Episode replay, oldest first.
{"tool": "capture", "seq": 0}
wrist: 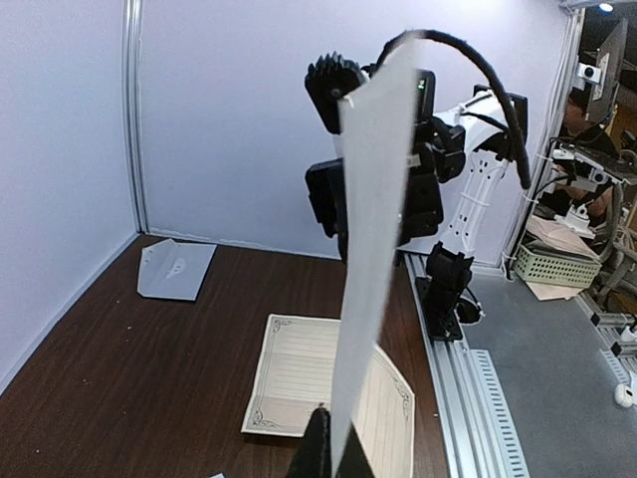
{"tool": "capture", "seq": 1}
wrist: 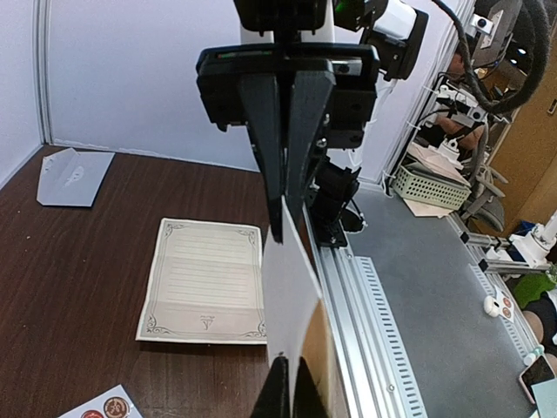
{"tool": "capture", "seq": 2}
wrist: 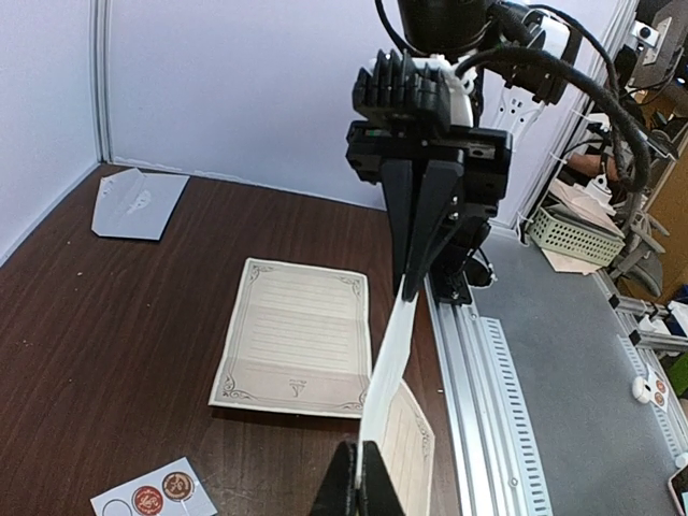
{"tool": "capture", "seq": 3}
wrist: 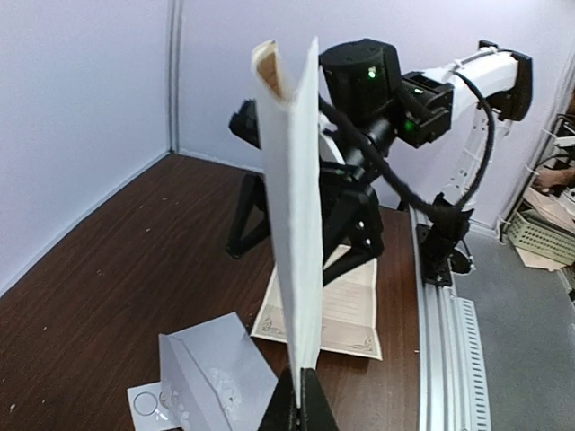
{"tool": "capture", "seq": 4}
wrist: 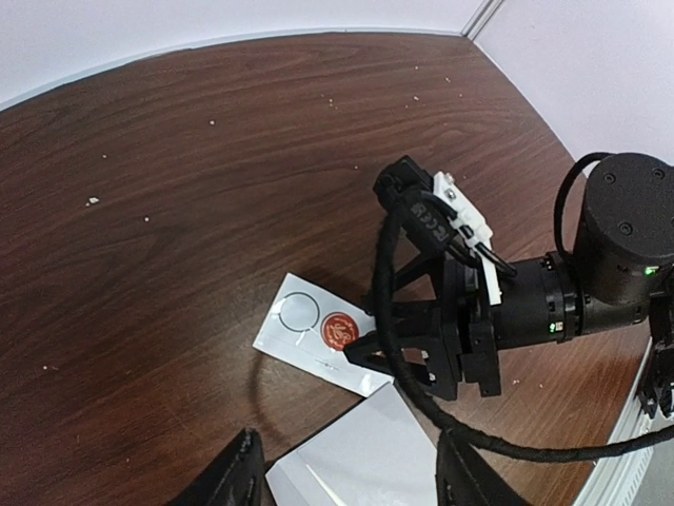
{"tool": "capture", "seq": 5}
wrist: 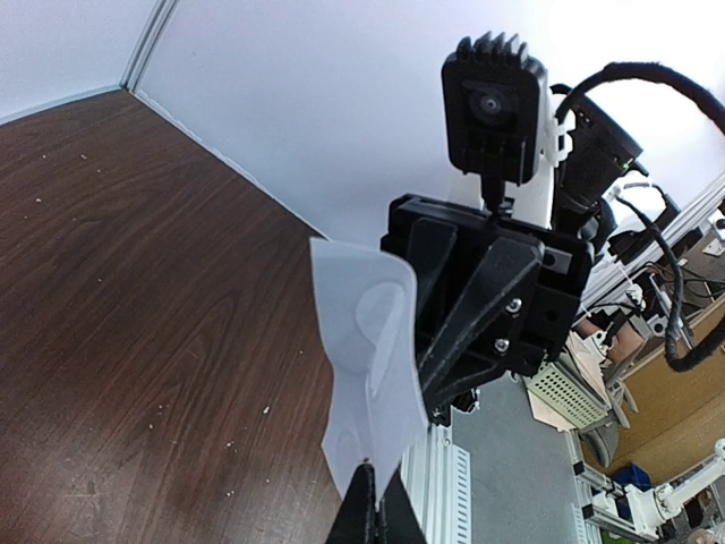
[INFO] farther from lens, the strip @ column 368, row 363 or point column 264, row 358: Point column 264, row 358.
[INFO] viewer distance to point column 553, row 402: 31.3 inches.
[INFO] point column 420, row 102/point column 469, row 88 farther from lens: Point column 420, row 102.
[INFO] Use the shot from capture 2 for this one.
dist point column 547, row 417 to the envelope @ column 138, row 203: 30.1 inches.
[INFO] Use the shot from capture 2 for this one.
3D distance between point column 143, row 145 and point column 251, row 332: 21.9 inches.
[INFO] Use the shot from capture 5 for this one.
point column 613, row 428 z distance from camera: 75.5 inches.
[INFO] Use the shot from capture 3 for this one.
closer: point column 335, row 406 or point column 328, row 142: Point column 328, row 142.
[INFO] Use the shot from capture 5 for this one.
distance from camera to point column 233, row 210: 21.4 inches.
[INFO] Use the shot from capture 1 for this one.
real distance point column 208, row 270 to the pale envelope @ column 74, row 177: 15.4 inches.
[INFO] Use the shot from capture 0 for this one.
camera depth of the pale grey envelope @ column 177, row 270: 27.2 inches.
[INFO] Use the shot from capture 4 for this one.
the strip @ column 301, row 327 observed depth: 10.7 inches.
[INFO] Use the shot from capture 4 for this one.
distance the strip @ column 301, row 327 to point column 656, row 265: 9.3 inches.
